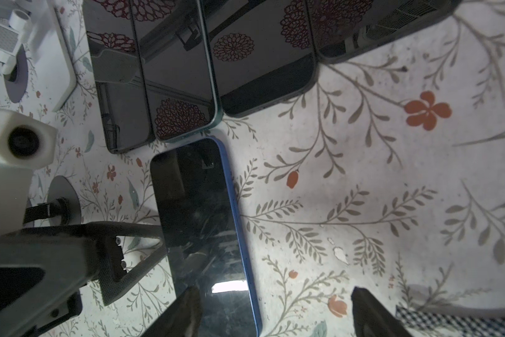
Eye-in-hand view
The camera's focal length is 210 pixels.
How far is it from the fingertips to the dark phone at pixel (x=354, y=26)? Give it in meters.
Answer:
Approx. 0.135 m.
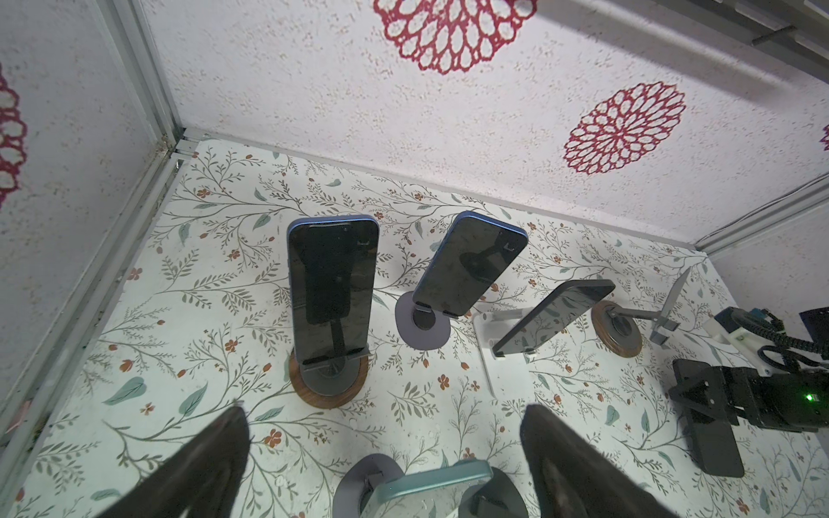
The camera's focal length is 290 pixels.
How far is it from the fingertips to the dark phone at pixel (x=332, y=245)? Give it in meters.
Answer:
Approx. 0.147 m.
